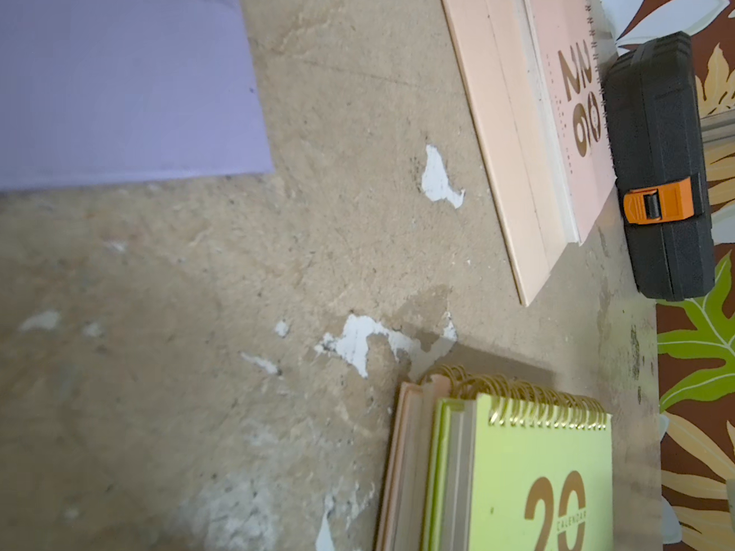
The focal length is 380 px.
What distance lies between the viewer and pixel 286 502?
0.092 metres

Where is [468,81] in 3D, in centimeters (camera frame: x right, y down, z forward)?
(4.6, -8.2, 17.2)

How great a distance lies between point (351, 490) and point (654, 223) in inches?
16.43

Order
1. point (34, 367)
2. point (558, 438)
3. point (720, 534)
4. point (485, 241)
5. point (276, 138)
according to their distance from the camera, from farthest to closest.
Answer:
point (720, 534), point (485, 241), point (558, 438), point (276, 138), point (34, 367)

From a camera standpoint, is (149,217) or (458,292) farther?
(458,292)

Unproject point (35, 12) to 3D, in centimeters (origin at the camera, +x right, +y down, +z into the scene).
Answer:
(-5.3, -4.0, 6.3)

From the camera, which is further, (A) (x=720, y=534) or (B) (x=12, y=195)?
(A) (x=720, y=534)

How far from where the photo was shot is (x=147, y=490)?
0.072 meters

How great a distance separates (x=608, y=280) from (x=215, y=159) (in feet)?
1.188

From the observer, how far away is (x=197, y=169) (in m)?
0.080

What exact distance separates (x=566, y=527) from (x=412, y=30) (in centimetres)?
19.5

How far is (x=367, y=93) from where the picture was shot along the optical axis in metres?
0.125

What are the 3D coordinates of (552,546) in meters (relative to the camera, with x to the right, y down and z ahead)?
(0.071, 0.097, 0.139)

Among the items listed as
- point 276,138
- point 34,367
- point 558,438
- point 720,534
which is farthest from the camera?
point 720,534

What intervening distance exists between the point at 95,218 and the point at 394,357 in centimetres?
8.7

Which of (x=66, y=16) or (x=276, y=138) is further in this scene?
(x=276, y=138)

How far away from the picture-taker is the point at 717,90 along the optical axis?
21.20 inches

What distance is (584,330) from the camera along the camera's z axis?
27.8cm

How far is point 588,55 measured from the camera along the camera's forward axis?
290 millimetres

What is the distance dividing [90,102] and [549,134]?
0.232 meters

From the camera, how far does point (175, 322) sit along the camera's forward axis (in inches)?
3.06

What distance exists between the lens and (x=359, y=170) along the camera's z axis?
0.119 meters

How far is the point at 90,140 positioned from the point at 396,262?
0.087 meters
